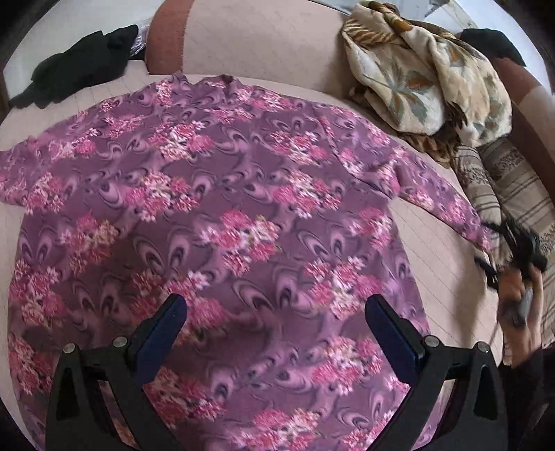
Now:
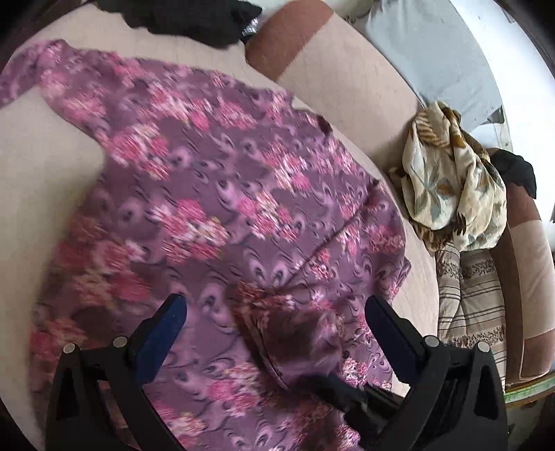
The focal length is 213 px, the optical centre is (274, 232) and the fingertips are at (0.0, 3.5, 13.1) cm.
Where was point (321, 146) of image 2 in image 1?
[227, 100]
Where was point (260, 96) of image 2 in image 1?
[145, 94]
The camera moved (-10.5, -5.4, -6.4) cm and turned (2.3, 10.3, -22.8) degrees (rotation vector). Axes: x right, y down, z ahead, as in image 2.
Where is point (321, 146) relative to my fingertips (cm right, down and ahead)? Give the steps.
Match in image 1: (227, 100)
Lens distortion: significant, but it mostly cancels in the depth
Corrected for the turn = (227, 100) rotated by (-2.3, -10.3, 22.8) degrees = (243, 92)
Disparity in x = 243 - 321 = -78 px
Pixels from centre = 243 - 274 = -31 px
Depth = (focal length · move right - pixels from centre · move ahead) / disparity = (213 · (-10.5) - (-31) · (-6.4)) / (-78) = (-2236.5 - 198.4) / (-78) = -2434.9 / (-78) = 31.2 cm
Right of the camera ≈ 7.5 cm
Down from the camera ≈ -13.7 cm
From the fingertips = (right, down, depth) - fingertips = (7.5, -13.7, 31.2) - (0.0, 3.5, 13.1) = (7.5, -17.2, 18.1) cm
Between the fingers? no
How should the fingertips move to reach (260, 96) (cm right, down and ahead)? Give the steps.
Match in image 1: (145, 94)
Lens distortion: too large to triangulate
Depth ≈ 25.1 cm
Right of the camera ≈ -1.9 cm
Down from the camera ≈ -18.7 cm
From the fingertips = (right, down, depth) - fingertips = (-1.9, -18.7, 25.1) - (0.0, 3.5, 13.1) = (-1.9, -22.2, 12.0) cm
Between the fingers? no
